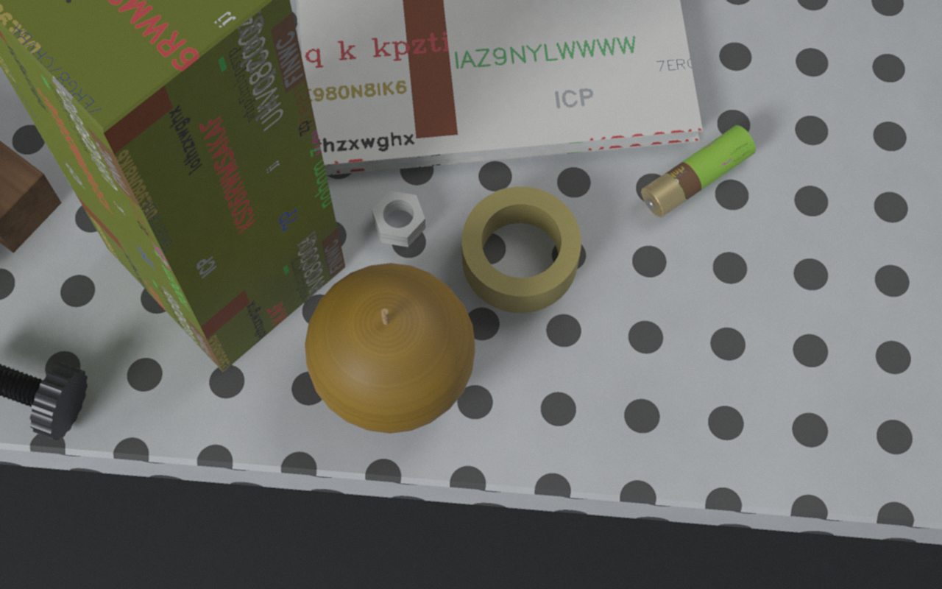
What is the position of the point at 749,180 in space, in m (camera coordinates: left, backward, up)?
(-0.117, -0.625, 0.048)

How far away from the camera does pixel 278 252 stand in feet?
1.796

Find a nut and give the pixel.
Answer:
(398, 204)

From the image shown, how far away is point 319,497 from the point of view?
1373mm

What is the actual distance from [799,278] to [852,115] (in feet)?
0.263

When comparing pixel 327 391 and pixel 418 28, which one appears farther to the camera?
pixel 418 28

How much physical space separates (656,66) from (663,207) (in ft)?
0.217

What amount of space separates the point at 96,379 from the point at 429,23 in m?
0.205

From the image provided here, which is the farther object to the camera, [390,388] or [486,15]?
[486,15]

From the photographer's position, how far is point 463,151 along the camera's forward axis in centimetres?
61.9

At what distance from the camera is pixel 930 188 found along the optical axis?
62.4cm

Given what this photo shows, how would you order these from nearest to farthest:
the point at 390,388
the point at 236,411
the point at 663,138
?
the point at 390,388, the point at 236,411, the point at 663,138

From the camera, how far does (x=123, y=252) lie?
0.576 m

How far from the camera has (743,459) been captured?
58.2cm

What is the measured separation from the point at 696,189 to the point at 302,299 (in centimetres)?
16.8

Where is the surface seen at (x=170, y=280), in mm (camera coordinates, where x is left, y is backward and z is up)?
(104, -517, 5)

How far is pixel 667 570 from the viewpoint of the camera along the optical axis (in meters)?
1.349

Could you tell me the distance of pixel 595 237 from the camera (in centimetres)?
61.6
